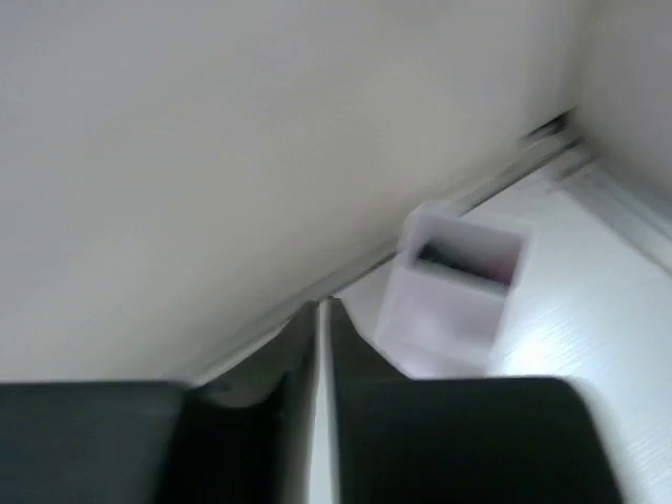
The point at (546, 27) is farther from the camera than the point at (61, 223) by 3.2 in.
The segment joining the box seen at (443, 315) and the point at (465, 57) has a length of 8.8 in.
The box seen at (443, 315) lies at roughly 14.1 in from the camera.
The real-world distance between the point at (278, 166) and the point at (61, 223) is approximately 6.6 in.
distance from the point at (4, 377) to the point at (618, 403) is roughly 22.0 in
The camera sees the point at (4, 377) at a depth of 15.2 in.
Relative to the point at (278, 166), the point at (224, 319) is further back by 5.1 in.
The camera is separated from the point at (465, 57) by 14.0 in.
